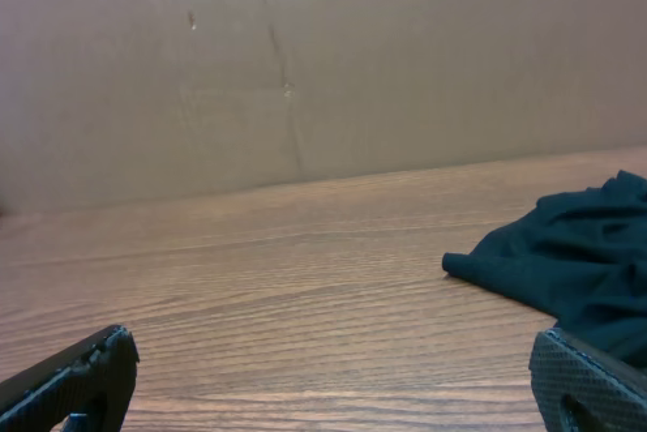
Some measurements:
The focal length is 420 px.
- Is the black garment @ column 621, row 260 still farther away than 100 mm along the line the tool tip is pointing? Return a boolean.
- True
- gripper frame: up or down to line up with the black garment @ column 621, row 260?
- Down
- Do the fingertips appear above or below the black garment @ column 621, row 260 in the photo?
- Below
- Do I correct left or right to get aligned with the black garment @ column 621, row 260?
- Right
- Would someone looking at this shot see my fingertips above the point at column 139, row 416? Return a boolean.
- True
